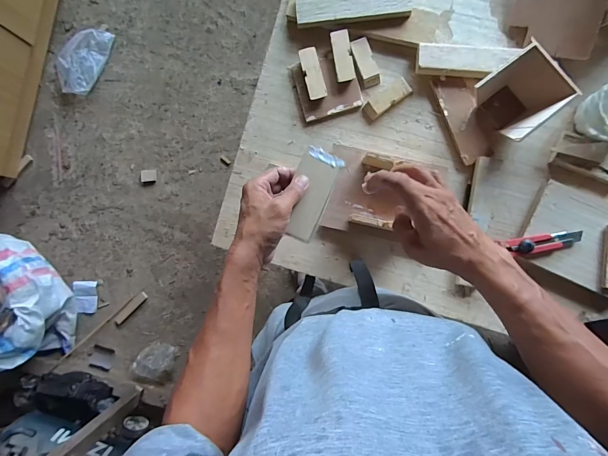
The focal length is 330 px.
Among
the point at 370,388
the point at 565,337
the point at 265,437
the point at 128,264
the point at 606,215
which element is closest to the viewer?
the point at 265,437

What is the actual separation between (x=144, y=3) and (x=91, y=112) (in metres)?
0.560

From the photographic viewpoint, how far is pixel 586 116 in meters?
0.551

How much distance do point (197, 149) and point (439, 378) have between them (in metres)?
1.408

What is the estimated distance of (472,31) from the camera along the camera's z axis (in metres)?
0.602

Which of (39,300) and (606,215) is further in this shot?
(39,300)

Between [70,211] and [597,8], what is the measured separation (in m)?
1.859

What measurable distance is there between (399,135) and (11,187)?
1.794 meters

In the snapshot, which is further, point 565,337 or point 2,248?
point 2,248

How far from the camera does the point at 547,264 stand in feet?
1.839

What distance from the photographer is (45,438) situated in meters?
1.254

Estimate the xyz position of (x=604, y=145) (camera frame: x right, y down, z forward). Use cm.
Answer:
(50.5, -13.8, 55.7)

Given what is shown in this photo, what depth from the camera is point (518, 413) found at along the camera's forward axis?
0.211 m

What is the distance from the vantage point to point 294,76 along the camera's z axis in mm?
614

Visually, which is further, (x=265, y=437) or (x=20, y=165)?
(x=20, y=165)

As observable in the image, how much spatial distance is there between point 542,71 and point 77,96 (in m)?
1.783

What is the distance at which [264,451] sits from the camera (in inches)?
7.53

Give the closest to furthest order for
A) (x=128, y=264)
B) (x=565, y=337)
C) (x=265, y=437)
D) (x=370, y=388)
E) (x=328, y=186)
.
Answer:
1. (x=265, y=437)
2. (x=370, y=388)
3. (x=565, y=337)
4. (x=328, y=186)
5. (x=128, y=264)

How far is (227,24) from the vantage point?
148.5 cm

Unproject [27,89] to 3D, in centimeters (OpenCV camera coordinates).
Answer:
(-123.3, -61.7, 148.1)

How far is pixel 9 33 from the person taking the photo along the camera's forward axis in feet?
4.444

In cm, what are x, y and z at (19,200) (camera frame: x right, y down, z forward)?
(-132.9, -12.8, 155.0)

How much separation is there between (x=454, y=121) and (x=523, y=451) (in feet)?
1.748
